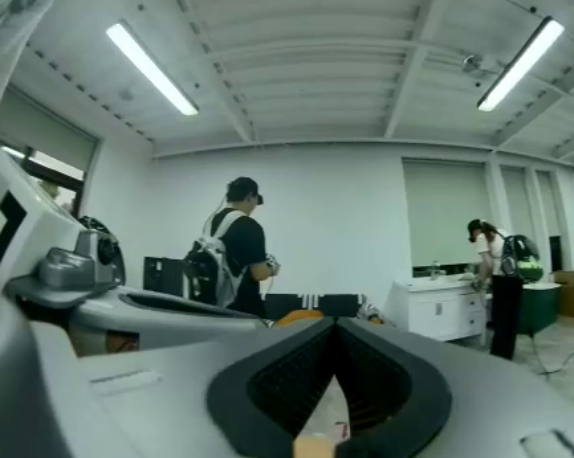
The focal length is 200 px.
From the viewpoint of this photo, point (313, 187) is 8.3 feet away.
Going straight from point (313, 187) to point (292, 99) covers 3.6 feet.
From where the picture was taken, point (386, 48) is about 3.9 feet away.
Checking point (300, 103) against point (268, 50), the farther from the camera turns out to be point (300, 103).
